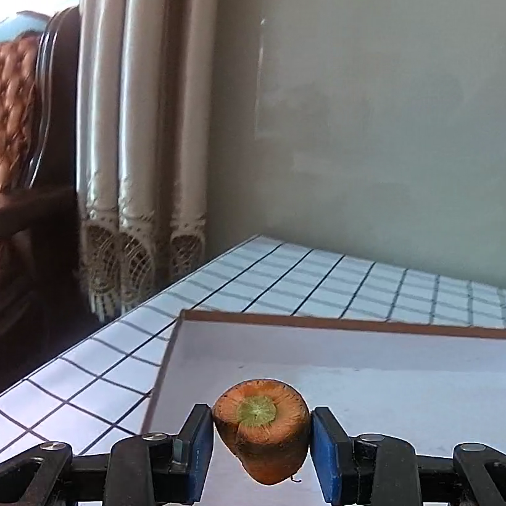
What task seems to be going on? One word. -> Grasping
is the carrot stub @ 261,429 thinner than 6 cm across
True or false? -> True
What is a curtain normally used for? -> It is used to cover a window and block light.
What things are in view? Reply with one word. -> carrot, gripper, board, tablecloth, curtain, chair, wall
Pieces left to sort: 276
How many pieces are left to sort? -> 276 pieces
